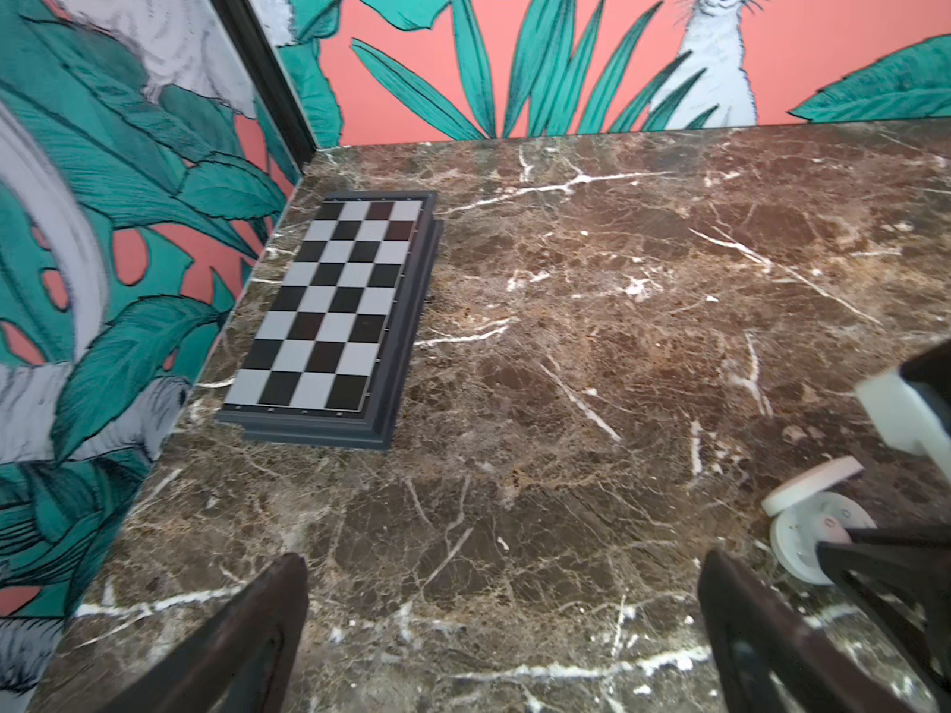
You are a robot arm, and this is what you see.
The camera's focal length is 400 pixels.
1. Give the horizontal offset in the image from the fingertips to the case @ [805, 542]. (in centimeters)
Right by 18.4 cm.
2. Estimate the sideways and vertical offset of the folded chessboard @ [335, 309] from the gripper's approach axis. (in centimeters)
Left by 13.6 cm, down by 4.2 cm.
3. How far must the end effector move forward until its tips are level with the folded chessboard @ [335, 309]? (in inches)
10.3 in.
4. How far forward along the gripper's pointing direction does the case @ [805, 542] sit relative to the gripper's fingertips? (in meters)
0.099 m.
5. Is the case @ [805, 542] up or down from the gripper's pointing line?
Down.
